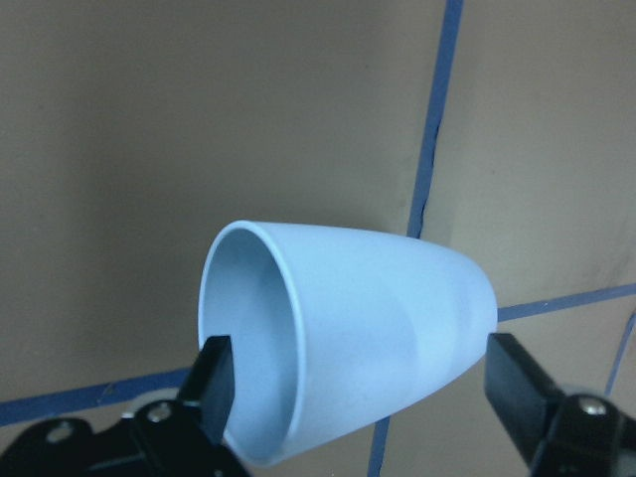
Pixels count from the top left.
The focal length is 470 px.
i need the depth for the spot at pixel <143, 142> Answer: ~16.3cm.
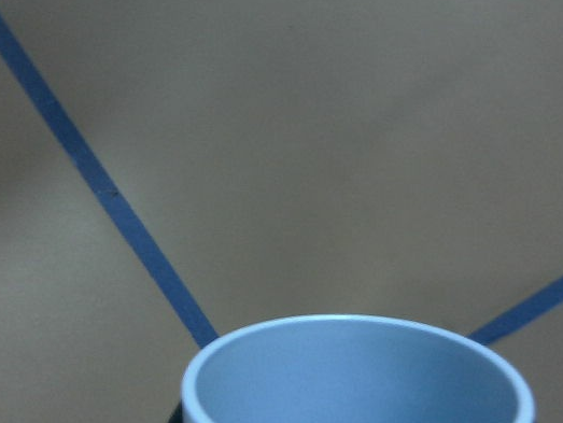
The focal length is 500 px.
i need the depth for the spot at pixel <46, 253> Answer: ~22.3cm.
